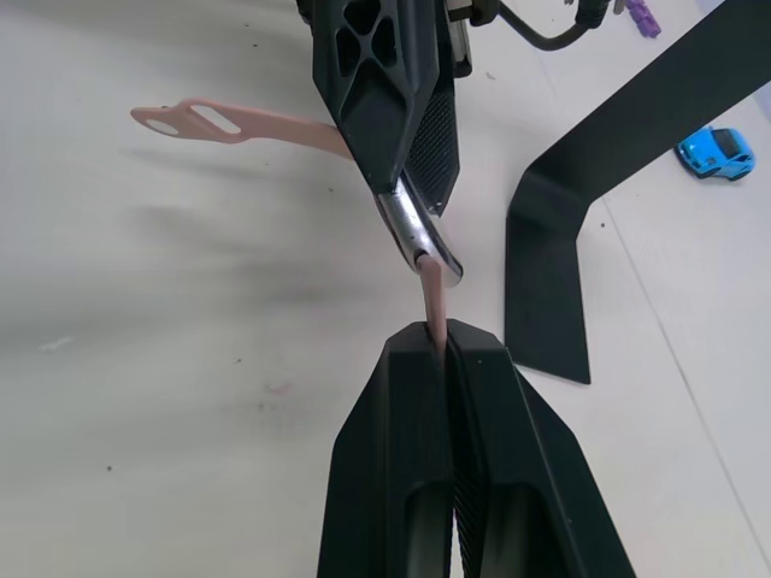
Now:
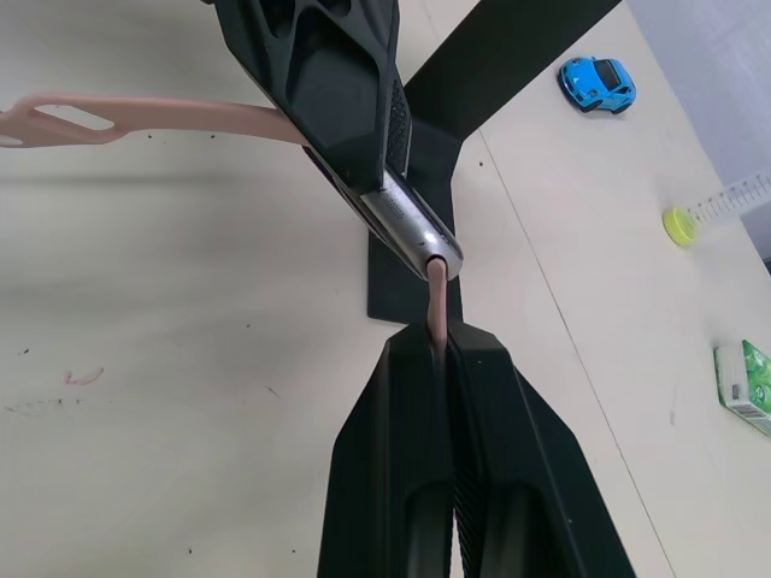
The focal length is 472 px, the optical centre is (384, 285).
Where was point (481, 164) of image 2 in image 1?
[603, 225]
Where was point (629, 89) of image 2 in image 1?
[748, 158]
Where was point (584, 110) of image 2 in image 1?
[701, 176]
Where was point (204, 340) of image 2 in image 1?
[369, 365]
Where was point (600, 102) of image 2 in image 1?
[718, 170]
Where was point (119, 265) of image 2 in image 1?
[307, 295]
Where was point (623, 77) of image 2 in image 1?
[742, 146]
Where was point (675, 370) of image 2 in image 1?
out of view
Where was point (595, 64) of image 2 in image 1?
[713, 133]
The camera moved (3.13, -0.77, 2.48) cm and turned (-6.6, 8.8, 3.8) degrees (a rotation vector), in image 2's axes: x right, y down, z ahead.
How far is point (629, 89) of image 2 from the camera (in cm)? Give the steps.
Match in image 1: (748, 158)
Lens distortion: too large to triangulate
Depth by eye: about 41.9 cm
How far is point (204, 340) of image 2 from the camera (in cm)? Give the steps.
Match in image 1: (369, 365)
Lens distortion: small
Corrected for the turn = (369, 365) rotated by (6.6, -8.8, -3.8) degrees = (300, 314)
Shift in x = 300 - 204 = 96 px
Pixels from centre = 300 - 384 = -84 px
Depth = (focal length * move right - pixels from centre * move ahead) / shift = (472 * 3.13 - (-84) * 2.48) / 96 = (1477.36 - (-208.32)) / 96 = 1685.68 / 96 = 17.6 cm
